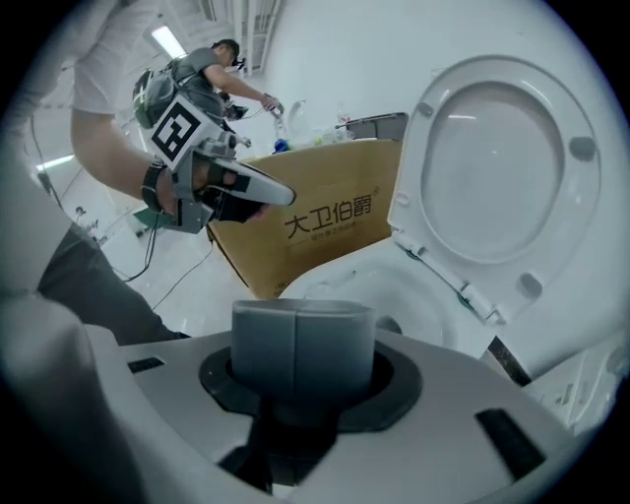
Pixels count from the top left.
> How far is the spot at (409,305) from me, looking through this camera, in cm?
The depth is 33.7 centimeters.
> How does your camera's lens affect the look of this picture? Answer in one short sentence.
The wide fisheye view bends the scene and leaves the corners black.
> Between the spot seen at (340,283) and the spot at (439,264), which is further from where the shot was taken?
The spot seen at (340,283) lies farther out.
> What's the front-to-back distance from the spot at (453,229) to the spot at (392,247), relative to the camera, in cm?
15.7 centimeters farther.
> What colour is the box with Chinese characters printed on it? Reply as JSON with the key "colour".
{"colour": "brown"}
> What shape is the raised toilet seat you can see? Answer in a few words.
An oval ring
